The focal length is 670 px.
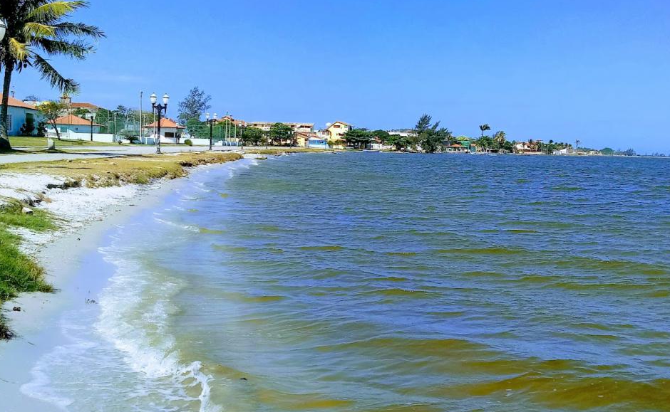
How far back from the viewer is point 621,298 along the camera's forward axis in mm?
9346

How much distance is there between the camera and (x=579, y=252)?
1339 centimetres

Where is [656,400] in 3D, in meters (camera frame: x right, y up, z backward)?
(2.68, -1.62, -5.44)

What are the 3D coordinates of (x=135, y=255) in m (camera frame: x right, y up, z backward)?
(-3.18, -0.79, -10.85)

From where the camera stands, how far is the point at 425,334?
286 inches

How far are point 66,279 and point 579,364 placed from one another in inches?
237

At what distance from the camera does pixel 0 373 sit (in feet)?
16.9

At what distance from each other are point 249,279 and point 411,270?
2.76 metres

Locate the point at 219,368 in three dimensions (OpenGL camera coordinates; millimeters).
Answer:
(-1009, -1430, -5938)

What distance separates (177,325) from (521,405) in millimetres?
3708

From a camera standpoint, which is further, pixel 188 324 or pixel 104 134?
pixel 104 134

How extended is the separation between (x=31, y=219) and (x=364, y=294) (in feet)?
18.4

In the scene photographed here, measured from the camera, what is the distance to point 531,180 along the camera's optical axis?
47355 mm

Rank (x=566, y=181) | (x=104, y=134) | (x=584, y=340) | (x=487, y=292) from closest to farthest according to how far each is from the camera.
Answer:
(x=584, y=340)
(x=487, y=292)
(x=566, y=181)
(x=104, y=134)

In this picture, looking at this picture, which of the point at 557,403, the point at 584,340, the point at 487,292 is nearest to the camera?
the point at 557,403

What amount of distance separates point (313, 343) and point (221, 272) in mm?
3951

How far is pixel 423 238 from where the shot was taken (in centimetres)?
1530

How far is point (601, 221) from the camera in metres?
19.6

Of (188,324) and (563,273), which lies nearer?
(188,324)

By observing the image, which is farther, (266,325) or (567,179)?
(567,179)

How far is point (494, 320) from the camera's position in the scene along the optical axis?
7.96m

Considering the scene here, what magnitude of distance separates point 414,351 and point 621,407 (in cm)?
207

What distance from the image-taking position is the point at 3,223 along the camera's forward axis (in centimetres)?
1007
